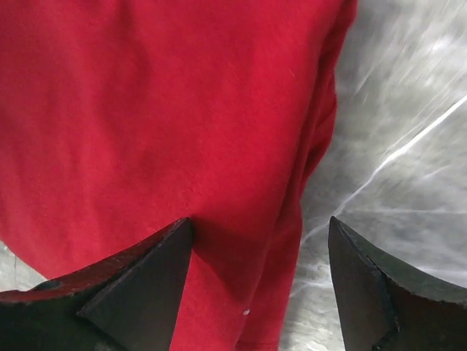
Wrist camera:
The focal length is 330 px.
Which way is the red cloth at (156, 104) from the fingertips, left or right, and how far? Estimate: 4.6 centimetres to the left.
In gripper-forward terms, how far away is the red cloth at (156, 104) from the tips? About 4.1 centimetres.
